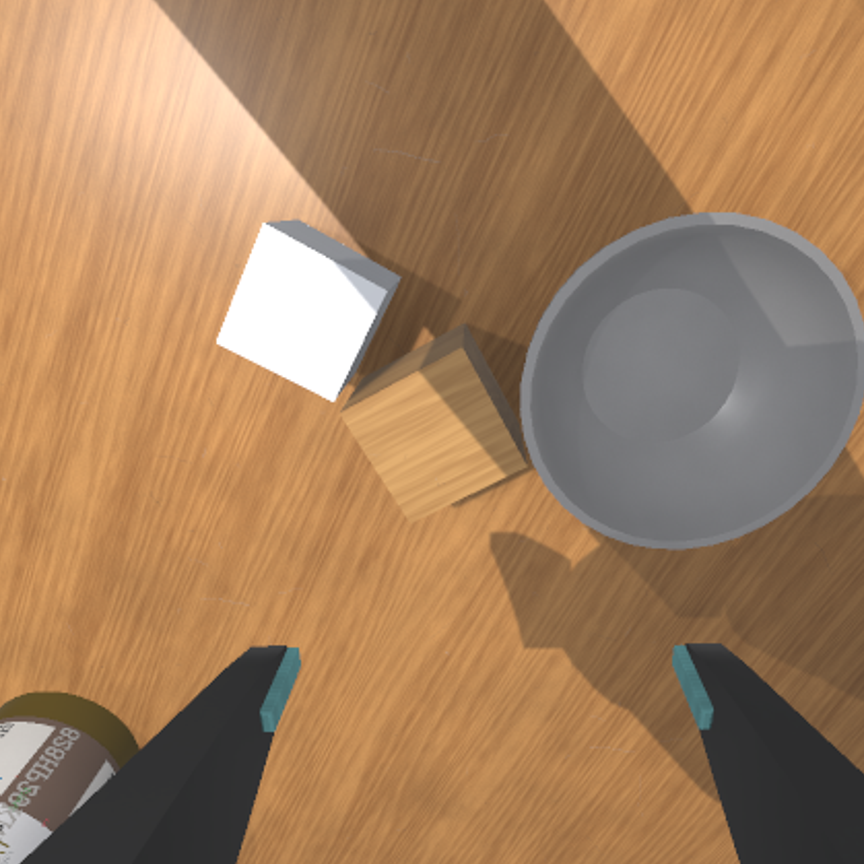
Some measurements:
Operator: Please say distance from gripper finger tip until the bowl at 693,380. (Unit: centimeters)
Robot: 15.1
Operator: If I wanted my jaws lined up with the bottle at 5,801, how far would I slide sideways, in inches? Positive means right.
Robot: -6.9
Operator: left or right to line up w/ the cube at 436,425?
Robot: left
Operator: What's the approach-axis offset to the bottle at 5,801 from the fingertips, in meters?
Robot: 0.081
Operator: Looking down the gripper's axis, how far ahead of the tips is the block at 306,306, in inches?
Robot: 3.8
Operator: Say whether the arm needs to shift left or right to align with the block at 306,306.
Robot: left
